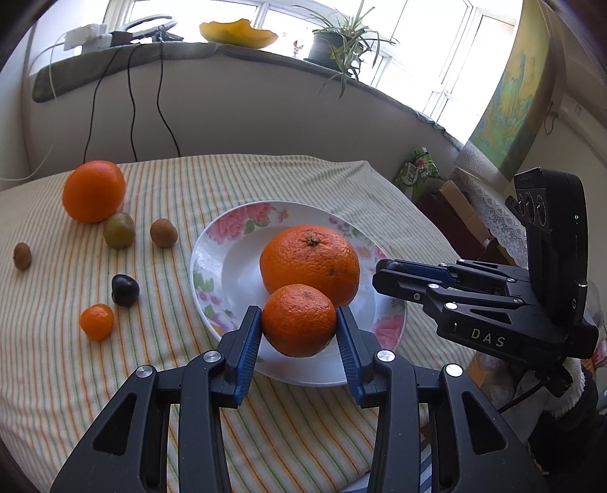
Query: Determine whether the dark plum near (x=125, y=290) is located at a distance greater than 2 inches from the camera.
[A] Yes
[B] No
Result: A
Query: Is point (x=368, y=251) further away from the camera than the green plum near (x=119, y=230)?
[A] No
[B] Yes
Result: B
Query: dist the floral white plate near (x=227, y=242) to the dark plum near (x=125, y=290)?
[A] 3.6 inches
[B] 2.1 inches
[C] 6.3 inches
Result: A
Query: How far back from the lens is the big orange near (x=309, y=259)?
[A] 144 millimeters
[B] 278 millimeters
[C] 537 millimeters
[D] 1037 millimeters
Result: A
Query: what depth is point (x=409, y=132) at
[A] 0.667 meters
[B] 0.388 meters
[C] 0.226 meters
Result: A
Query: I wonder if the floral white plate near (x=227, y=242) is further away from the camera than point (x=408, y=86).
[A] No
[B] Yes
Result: A
